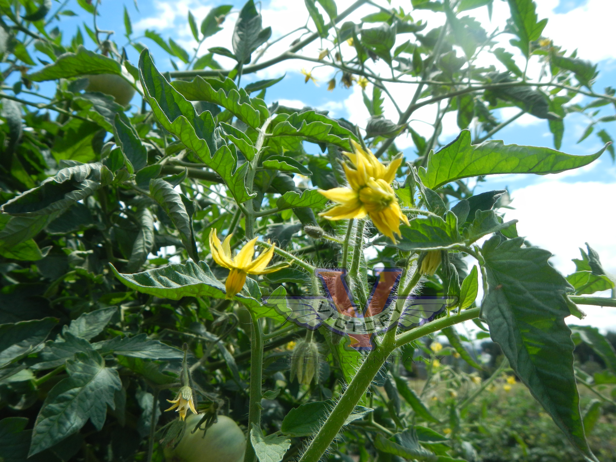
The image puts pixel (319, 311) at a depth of 0.201 m.
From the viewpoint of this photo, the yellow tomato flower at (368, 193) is 0.154 m away.
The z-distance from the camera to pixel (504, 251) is 0.163 m.
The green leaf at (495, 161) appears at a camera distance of 0.177 m.
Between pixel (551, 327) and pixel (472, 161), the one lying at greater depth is pixel (472, 161).
